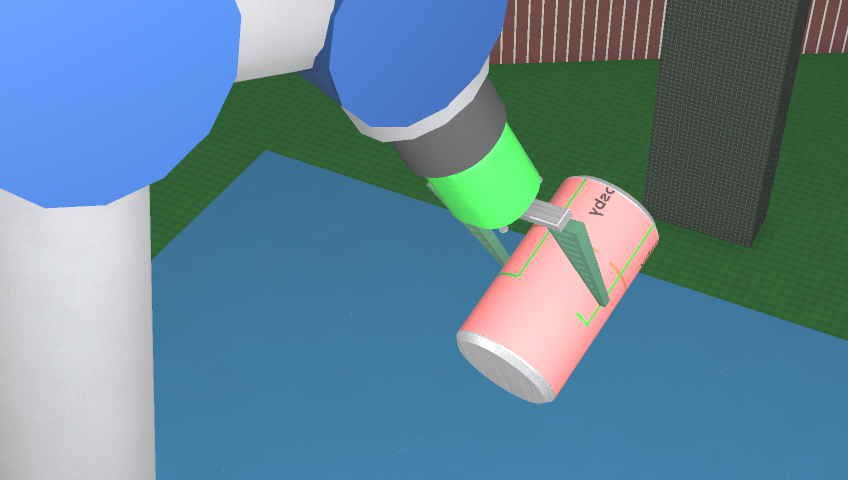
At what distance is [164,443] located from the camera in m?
1.125

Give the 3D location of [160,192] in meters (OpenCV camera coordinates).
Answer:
(-0.551, -0.099, 2.648)

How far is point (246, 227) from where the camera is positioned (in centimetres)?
134.6

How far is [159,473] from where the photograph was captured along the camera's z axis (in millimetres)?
1100

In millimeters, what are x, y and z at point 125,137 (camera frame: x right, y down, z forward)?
(-96, -33, 409)

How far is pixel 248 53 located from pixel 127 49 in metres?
0.083

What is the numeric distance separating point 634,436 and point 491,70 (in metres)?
1.934

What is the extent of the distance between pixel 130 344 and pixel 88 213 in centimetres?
6.9

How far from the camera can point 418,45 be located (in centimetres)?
53.6

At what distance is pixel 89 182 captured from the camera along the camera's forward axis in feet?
1.343

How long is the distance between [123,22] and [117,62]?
0.013 m

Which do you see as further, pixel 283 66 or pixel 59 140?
pixel 283 66

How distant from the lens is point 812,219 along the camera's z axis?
254.1cm

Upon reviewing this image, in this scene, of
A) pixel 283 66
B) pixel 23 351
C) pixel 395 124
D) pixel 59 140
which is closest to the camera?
pixel 59 140

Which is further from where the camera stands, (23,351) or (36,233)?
(23,351)

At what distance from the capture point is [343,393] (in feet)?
3.823

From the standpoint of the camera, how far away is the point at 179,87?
413mm

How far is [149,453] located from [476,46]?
22.5cm

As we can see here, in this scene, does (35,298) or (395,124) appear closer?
(35,298)

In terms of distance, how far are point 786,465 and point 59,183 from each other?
840 mm

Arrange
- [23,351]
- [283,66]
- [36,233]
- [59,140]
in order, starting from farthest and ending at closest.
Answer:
[283,66] → [23,351] → [36,233] → [59,140]

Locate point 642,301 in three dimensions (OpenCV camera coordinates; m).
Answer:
(0.215, 0.061, 1.249)

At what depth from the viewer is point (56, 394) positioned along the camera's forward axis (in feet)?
1.559
